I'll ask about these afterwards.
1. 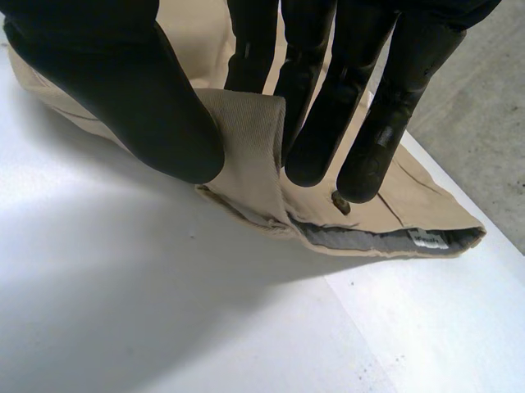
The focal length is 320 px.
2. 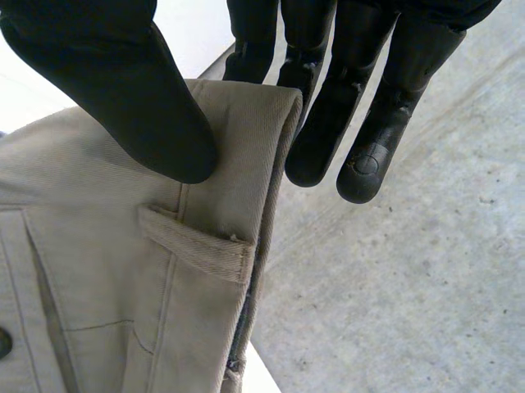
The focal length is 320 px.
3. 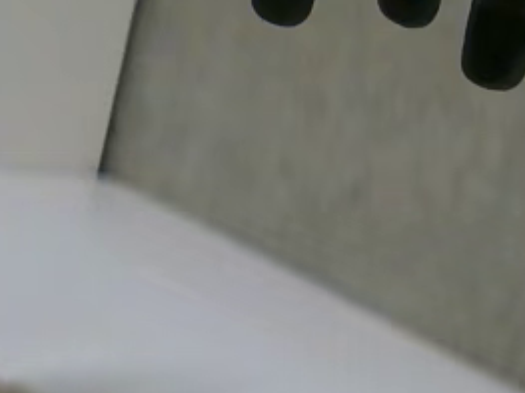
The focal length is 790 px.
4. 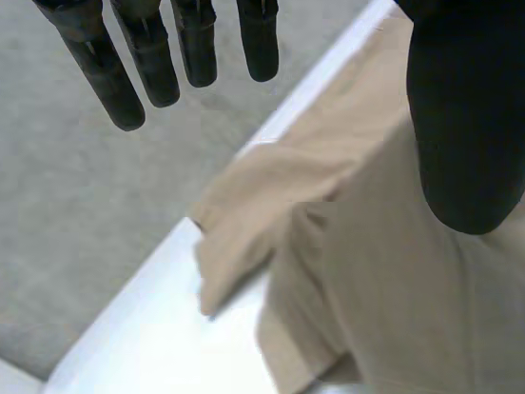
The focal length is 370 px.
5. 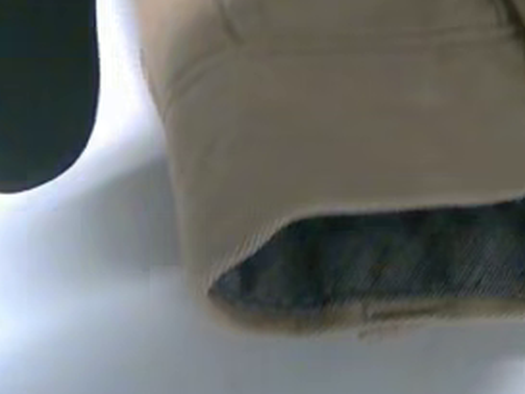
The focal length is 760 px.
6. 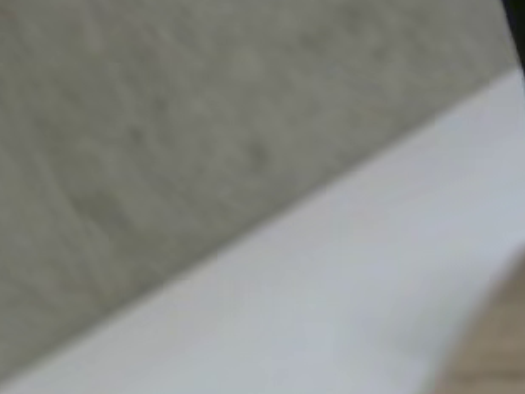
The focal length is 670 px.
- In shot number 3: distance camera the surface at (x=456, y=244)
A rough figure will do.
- The camera is 27 inches from the surface at (x=456, y=244).
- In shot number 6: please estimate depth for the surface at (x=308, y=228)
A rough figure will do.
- Roughly 26 inches from the viewpoint.
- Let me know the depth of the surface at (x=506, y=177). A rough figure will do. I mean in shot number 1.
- Approximately 22 inches.
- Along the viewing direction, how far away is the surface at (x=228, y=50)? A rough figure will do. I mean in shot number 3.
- I'd estimate 33 inches.
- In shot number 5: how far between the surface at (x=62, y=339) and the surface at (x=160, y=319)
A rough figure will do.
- Roughly 1 inch in a straight line.
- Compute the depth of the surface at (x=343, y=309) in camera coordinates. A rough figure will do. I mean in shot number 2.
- 27 inches from the camera.
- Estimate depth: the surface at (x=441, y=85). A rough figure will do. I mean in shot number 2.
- It's about 28 inches away.
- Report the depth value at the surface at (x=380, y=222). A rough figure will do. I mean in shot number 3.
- 29 inches or so.
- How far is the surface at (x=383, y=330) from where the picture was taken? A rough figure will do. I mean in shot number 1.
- Roughly 8 inches.
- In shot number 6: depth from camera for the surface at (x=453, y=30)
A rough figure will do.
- Approximately 33 inches.
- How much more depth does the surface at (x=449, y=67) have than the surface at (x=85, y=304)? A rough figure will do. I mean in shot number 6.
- I'd say 7 inches.
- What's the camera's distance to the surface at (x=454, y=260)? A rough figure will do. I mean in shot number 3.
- Looks like 27 inches.
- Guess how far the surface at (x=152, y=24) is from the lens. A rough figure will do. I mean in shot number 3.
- I'd say 35 inches.
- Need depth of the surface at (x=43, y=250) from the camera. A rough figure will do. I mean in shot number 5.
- It's 11 inches away.
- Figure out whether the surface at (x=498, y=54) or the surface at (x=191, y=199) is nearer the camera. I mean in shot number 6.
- The surface at (x=191, y=199), I think.
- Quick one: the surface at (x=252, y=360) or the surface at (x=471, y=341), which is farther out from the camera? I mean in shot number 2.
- My answer is the surface at (x=252, y=360).
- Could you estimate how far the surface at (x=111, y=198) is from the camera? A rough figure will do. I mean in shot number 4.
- It's about 27 inches away.
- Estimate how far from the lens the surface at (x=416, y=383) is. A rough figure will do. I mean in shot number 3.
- About 23 inches.
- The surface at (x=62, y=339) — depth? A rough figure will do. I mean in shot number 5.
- It's about 10 inches away.
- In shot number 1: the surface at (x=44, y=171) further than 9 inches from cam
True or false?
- False
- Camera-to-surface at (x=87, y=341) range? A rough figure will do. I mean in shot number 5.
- That's 10 inches.
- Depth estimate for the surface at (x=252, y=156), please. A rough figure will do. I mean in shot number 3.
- The camera is 32 inches from the surface at (x=252, y=156).
